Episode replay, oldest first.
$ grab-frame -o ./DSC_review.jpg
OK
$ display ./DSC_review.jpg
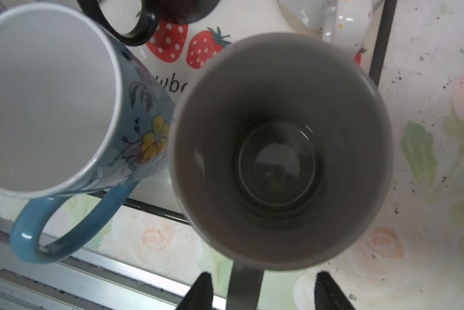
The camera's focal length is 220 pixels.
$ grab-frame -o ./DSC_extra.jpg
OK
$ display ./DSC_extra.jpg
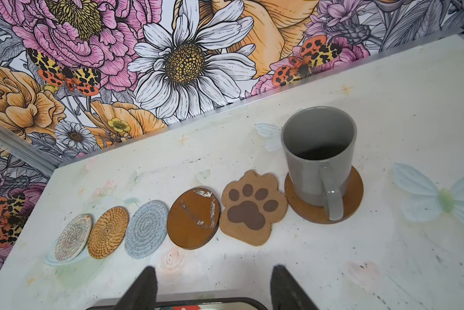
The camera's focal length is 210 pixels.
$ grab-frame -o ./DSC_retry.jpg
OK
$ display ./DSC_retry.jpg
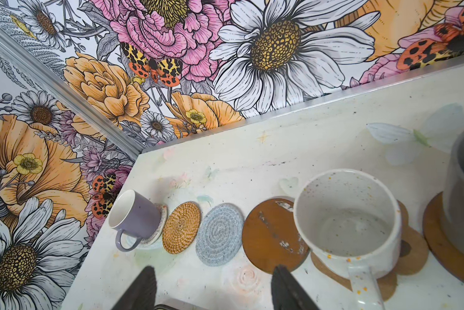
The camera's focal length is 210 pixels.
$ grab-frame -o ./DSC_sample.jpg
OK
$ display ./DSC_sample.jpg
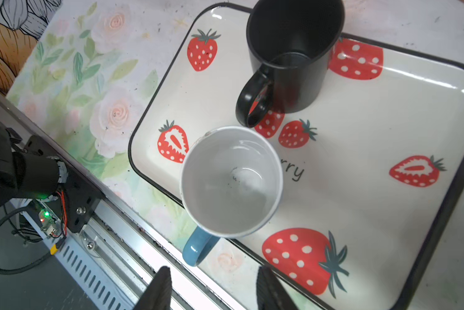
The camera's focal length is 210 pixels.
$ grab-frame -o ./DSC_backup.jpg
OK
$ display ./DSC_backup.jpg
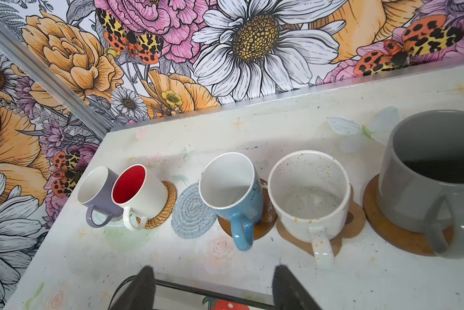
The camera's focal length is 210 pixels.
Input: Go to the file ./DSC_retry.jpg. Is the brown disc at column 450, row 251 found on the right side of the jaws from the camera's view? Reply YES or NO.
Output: YES.
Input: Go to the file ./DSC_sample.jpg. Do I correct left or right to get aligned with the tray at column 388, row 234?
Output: For alignment with the tray at column 388, row 234, the direction of travel is right.
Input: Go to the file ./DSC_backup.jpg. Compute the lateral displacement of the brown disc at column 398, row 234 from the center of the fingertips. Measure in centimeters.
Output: The lateral shift required before the jaws line up with the brown disc at column 398, row 234 is 23.4 centimetres right.
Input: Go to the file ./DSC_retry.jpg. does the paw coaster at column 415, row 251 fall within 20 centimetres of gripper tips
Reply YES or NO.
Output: NO.
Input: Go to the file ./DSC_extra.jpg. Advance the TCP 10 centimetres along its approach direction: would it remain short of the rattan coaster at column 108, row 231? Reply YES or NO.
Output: YES.
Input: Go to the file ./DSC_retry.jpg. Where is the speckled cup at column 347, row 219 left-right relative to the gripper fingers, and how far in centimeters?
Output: The lateral move that lines the hand up with the speckled cup at column 347, row 219 is 17.9 centimetres right.
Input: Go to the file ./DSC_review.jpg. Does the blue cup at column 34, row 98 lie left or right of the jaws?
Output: Relative to the end effector, the blue cup at column 34, row 98 falls on the left.
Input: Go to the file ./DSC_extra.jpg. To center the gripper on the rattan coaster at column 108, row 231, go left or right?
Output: To grasp the rattan coaster at column 108, row 231, the jaws have to slide left.
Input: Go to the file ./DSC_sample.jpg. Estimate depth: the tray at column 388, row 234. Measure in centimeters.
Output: The camera sees the tray at column 388, row 234 at a depth of 20.9 centimetres.
